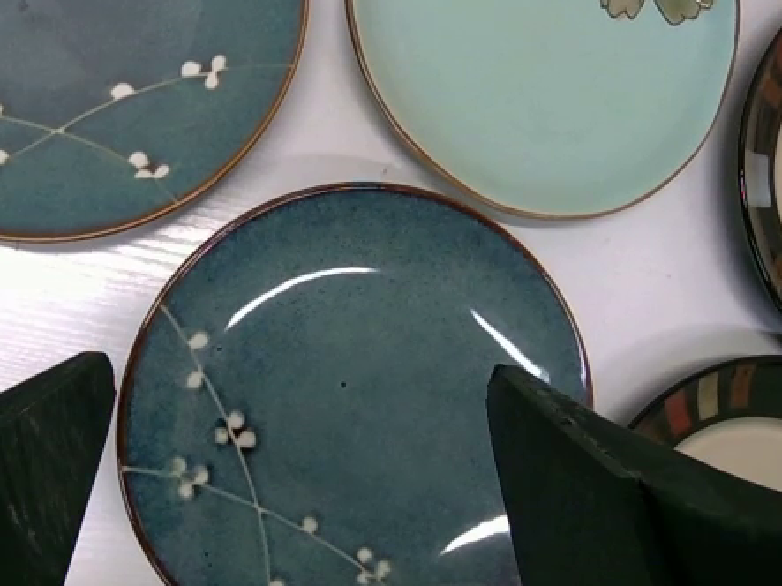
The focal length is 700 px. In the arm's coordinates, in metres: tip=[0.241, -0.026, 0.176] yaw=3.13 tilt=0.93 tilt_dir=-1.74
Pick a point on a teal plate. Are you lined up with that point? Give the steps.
Teal plate: at (542, 11)
Going straight down, the gripper lands at: (236, 344)
Error right in the image ≈ 0.143 m
Error up in the image ≈ 0.160 m
Image right, in the arm's axes = (cos(yaw), sin(yaw)) = (cos(3.13), sin(3.13)) = (-1.000, 0.012)
Image up, in the arm's axes = (-sin(yaw), cos(yaw)) = (-0.012, -1.000)
Move = error right × image right + error up × image up = 0.143 × (-1.000, 0.012) + 0.160 × (-0.012, -1.000) = (-0.145, -0.158) m
Goal = tip + move = (0.241, -0.026) + (-0.145, -0.158) = (0.096, -0.184) m
Length of the move = √((-0.145)² + (-0.158)²) = 0.214 m
Lined up (within 0.02 m)? 0.214 ≥ 0.02, so no
